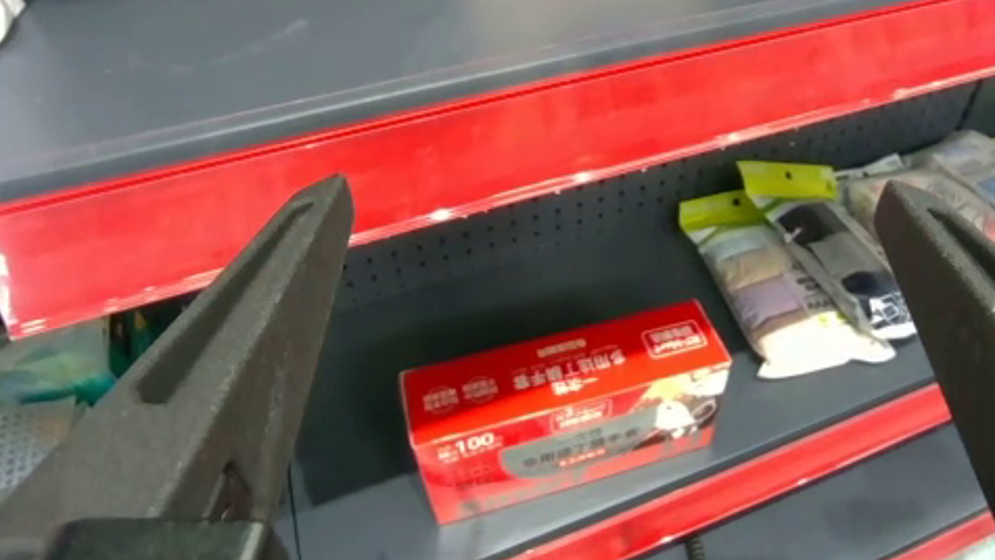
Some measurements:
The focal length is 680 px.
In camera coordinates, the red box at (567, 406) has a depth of 49.6 cm.
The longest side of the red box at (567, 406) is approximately 24.3 cm.
